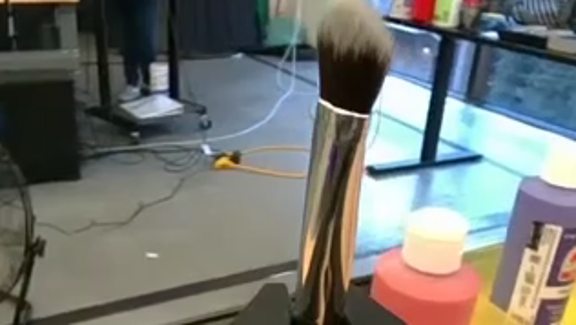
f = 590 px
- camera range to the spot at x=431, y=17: 8.8 ft
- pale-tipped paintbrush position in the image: x=334, y=146
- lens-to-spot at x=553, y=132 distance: 13.1 ft
